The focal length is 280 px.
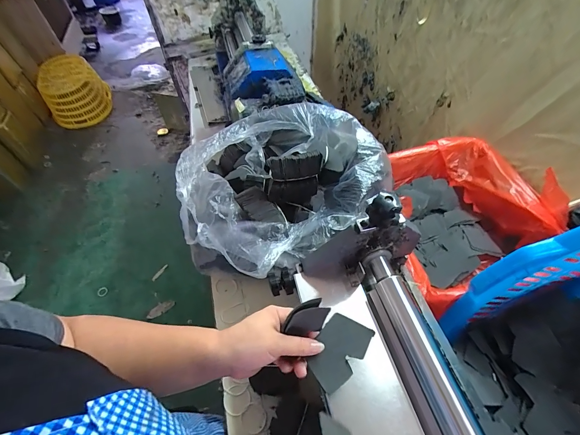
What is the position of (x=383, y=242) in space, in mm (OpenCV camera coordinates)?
(143, 39, 434)

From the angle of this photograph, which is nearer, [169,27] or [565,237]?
[565,237]

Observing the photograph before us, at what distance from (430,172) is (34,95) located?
7.090 feet

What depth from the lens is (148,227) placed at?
149.8cm

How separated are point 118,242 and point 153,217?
0.205 meters

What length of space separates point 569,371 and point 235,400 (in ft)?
1.763

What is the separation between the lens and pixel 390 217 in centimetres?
38.1

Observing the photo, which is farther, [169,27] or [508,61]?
[169,27]

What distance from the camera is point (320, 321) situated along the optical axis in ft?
1.120

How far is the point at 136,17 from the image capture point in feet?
5.871

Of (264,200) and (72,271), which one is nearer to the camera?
(264,200)

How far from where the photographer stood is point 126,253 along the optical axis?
1398mm

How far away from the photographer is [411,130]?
3.053 feet

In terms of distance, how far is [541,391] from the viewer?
0.429m

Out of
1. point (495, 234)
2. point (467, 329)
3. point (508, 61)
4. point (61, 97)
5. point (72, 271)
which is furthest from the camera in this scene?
point (61, 97)

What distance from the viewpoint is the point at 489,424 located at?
37.1 centimetres

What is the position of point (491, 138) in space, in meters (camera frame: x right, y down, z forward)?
(0.470, -0.185, 0.661)

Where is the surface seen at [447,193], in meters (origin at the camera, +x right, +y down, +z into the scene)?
(0.398, -0.059, 0.715)

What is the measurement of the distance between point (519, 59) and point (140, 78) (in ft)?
7.068

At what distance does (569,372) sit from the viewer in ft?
1.401

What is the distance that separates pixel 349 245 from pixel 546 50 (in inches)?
19.87

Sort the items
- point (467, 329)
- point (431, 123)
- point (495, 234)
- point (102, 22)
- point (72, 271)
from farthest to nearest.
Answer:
point (102, 22) > point (72, 271) > point (431, 123) > point (495, 234) > point (467, 329)

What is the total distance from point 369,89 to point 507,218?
0.702m
